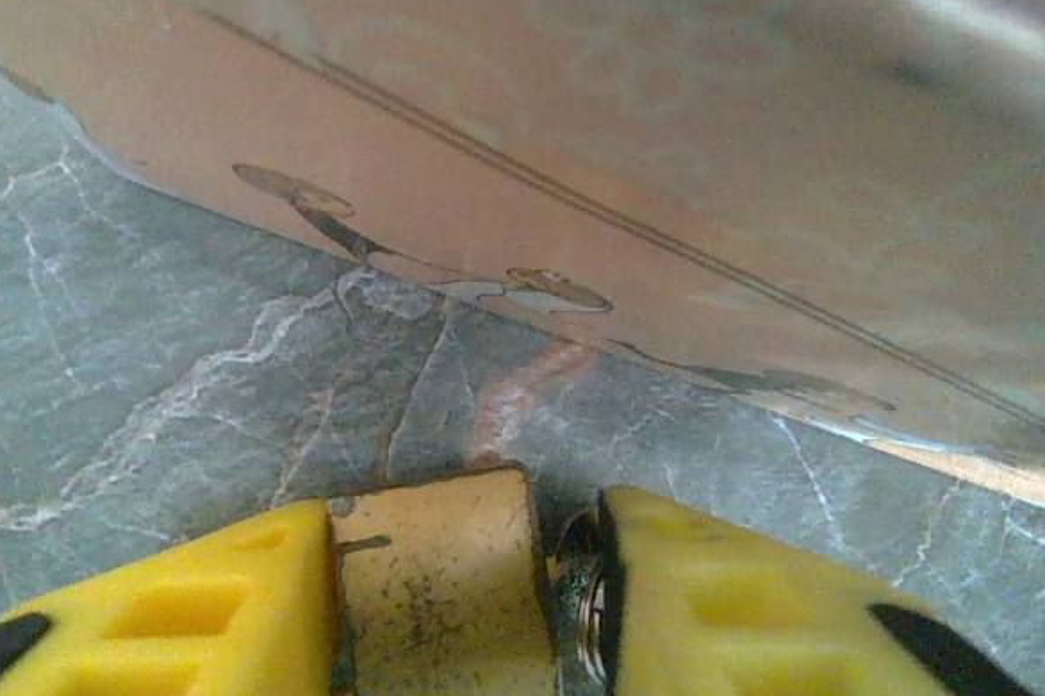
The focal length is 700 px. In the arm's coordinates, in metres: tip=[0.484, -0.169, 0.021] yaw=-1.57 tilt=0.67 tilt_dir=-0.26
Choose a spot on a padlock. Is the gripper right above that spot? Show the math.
Padlock: at (430, 570)
Going straight down, the gripper lands at: (474, 529)
Error right in the picture ≈ -0.007 m
Error up in the picture ≈ -0.003 m
Picture right, in the arm's axes = (cos(yaw), sin(yaw)) = (cos(-1.57), sin(-1.57)) = (0.001, -1.000)
Picture up, in the arm's axes = (-sin(yaw), cos(yaw)) = (1.000, 0.001)
Move = error right * picture right + error up * picture up = -0.007 * (0.001, -1.000) + (-0.003) * (1.000, 0.001) = (-0.003, 0.007) m
New position = tip + move = (0.484, -0.169) + (-0.003, 0.007) = (0.481, -0.162) m
Length of the move = sqrt((-0.003)^2 + 0.007^2) = 0.008 m
Lined up (within 0.02 m)? 0.008 < 0.02, so yes
